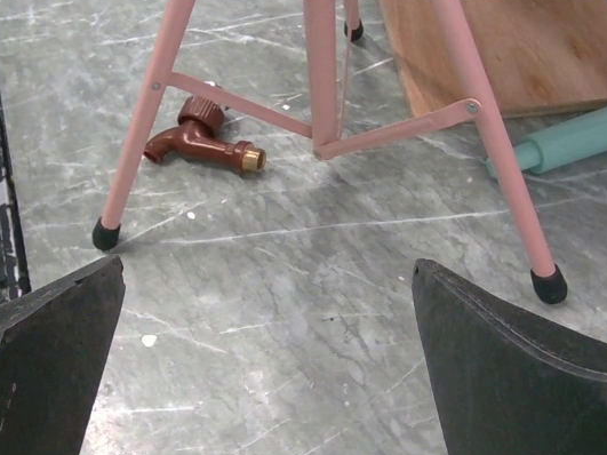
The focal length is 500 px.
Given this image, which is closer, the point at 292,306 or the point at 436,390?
the point at 436,390

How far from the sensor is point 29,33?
22.42 inches

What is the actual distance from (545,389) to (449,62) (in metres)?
0.44

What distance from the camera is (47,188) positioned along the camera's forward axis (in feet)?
1.41

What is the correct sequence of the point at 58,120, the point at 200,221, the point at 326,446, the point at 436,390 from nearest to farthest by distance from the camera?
the point at 436,390 → the point at 326,446 → the point at 200,221 → the point at 58,120

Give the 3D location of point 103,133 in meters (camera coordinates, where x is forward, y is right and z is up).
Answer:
(0.463, -0.192, 0.090)

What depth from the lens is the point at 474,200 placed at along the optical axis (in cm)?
39.2

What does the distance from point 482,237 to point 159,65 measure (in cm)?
25.5

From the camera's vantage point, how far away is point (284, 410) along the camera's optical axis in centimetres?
31.2

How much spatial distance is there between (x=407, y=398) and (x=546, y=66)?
32.9 centimetres

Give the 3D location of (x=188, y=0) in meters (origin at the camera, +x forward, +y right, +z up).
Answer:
(0.255, -0.061, 0.120)

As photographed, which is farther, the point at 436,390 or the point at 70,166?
the point at 70,166

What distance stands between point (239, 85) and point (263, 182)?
0.13 metres

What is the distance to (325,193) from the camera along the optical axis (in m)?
0.41

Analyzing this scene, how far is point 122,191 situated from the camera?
13.56 inches

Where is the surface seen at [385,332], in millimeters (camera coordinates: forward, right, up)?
(337, 54, -70)

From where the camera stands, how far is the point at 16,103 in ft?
1.63

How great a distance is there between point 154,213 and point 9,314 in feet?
1.04

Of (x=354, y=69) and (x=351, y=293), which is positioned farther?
(x=354, y=69)

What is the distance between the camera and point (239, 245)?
382 mm

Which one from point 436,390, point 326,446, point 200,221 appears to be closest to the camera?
point 436,390

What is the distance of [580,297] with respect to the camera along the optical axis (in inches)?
13.46

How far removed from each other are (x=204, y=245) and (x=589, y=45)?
39.9 centimetres
